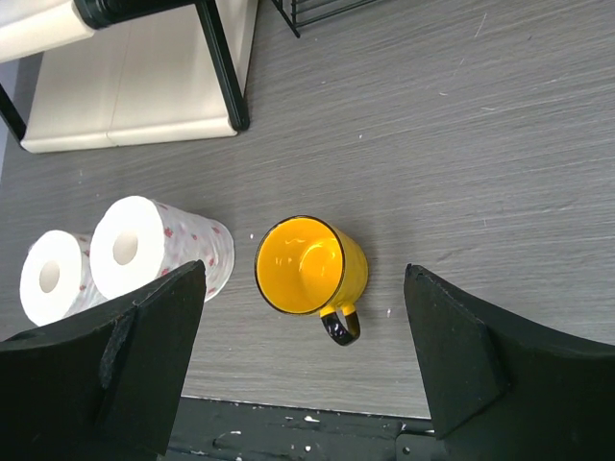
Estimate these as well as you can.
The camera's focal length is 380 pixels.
Prompt: Drag the flower-printed paper towel roll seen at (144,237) horizontally toward the nearest side edge of the frame. Which of its sides is at the back, right or left?
(a) right (b) left
Response: (a) right

Prompt: For a viewer looking at a mirror reflection of this photo, which item sits on the right-hand side, the flower-printed paper towel roll or the yellow mug?
(a) the yellow mug (b) the flower-printed paper towel roll
Response: (b) the flower-printed paper towel roll

